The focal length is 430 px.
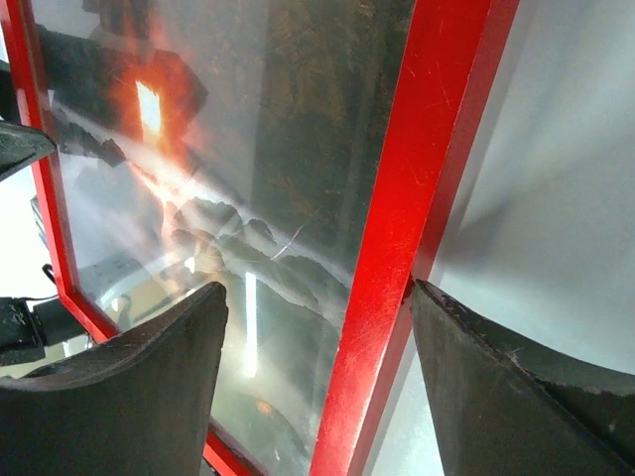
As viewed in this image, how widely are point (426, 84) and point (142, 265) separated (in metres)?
0.238

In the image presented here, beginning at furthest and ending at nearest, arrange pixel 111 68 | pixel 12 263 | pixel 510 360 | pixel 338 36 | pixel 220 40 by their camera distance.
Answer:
pixel 12 263, pixel 111 68, pixel 220 40, pixel 338 36, pixel 510 360

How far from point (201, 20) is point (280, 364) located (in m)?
0.166

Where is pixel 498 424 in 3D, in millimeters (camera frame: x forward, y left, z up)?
(77, -33, -34)

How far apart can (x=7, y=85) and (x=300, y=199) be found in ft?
0.974

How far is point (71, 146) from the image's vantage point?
0.304m

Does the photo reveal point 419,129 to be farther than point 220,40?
No

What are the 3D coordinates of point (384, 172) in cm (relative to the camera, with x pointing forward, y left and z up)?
(12.9, -2.0, 2.0)

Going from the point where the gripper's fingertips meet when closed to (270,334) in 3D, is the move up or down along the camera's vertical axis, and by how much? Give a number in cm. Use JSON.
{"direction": "down", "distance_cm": 3.2}

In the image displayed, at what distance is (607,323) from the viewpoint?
4.45 inches

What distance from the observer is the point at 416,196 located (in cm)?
12.4

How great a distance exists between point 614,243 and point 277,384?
17.3cm

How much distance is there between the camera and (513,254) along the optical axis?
12.8 cm

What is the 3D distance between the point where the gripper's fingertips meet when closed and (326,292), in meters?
0.030

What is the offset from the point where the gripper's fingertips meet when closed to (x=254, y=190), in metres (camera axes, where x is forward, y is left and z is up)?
(0.042, 0.028, 0.039)

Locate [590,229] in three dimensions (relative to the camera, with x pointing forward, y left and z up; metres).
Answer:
(0.111, -0.072, 0.002)

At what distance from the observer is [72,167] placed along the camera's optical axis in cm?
31.3

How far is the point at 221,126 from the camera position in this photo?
192 mm

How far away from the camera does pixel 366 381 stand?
0.163 metres

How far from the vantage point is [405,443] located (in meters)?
0.186

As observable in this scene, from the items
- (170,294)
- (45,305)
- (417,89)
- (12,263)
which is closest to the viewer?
(417,89)

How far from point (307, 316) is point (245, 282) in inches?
1.72

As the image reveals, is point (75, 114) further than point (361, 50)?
Yes

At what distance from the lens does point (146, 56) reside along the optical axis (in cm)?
21.4

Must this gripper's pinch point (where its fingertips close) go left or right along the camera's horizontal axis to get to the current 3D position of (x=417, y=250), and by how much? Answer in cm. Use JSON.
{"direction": "right", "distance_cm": 3.0}

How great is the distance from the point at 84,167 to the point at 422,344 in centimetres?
27.2

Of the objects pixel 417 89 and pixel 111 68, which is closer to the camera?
pixel 417 89
